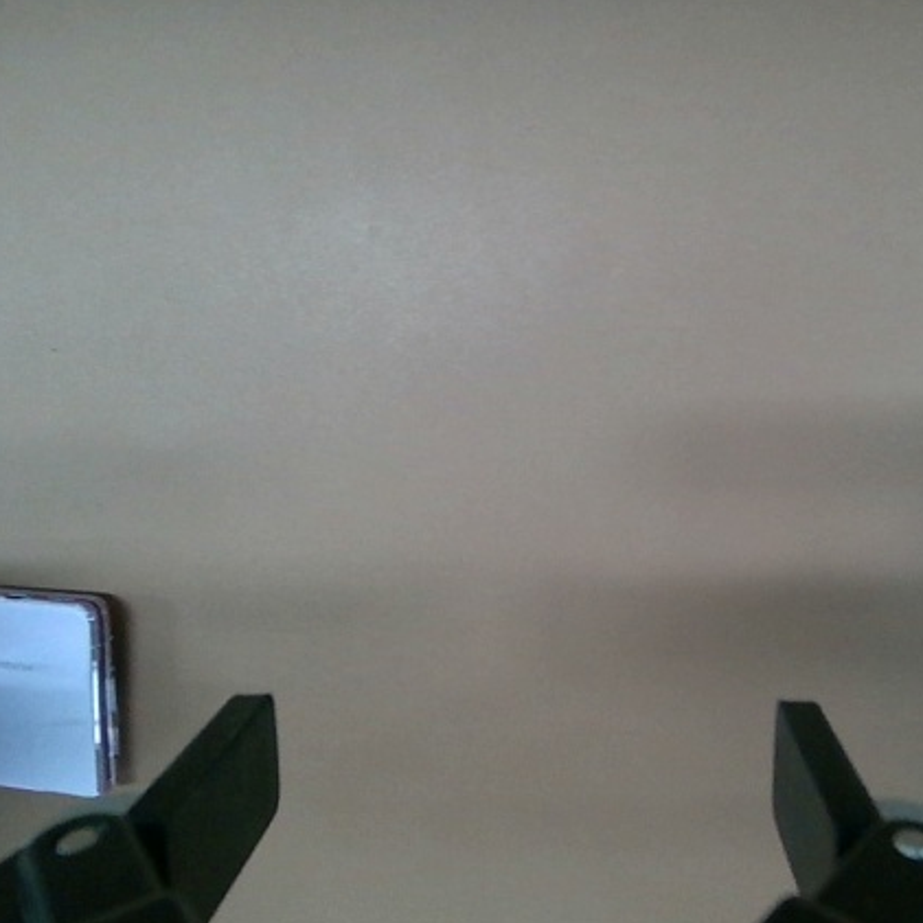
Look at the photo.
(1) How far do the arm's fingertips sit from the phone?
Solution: The phone is 30.4 centimeters away.
